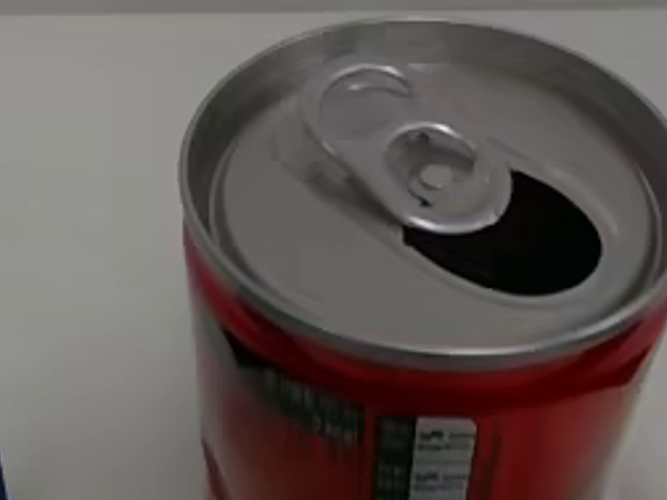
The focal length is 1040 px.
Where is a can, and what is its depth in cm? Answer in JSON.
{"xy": [422, 324], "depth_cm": 9.2}
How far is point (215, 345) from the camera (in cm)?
10.2
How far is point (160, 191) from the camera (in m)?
0.258
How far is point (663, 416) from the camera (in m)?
0.211
